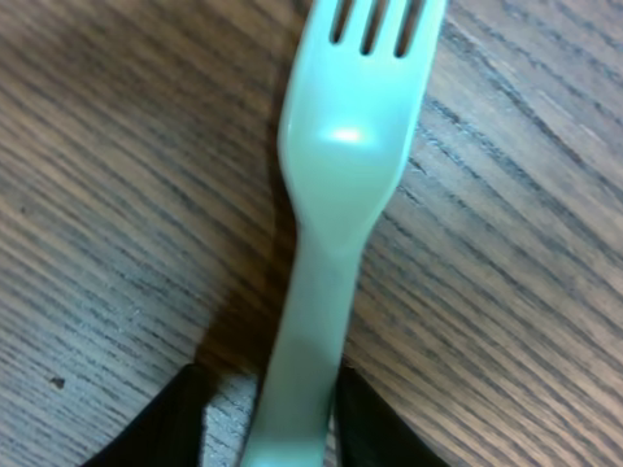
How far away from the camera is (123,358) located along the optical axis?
92 mm

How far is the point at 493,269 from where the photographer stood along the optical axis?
9.3 centimetres

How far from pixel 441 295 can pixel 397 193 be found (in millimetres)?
25

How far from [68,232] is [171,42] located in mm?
45

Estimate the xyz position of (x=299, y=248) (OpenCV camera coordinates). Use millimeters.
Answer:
(-3, 3, 86)

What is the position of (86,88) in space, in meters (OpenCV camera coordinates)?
(-0.045, -0.029, 0.080)

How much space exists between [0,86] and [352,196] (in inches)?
2.90

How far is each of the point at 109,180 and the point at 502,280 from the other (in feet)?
0.282

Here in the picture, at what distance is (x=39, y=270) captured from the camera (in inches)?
3.41

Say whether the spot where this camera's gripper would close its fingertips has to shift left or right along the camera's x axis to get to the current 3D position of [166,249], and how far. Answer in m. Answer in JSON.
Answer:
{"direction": "left", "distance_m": 0.021}

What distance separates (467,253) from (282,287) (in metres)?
0.040

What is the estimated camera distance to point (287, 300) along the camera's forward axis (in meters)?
0.089

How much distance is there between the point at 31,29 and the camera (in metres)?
0.077

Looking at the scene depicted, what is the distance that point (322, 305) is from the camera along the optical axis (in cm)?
8.7

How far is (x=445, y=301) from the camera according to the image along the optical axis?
94 mm

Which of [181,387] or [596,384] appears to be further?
[596,384]

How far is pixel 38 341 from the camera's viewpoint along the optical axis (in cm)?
9.0

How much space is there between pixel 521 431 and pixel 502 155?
0.065 m

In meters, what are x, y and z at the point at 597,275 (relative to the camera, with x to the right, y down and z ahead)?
(0.061, 0.009, 0.095)

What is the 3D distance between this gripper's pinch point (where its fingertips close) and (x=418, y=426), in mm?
37

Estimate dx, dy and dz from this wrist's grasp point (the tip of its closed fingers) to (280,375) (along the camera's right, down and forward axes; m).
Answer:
(0.003, -0.004, -0.005)

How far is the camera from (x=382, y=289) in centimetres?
9.3
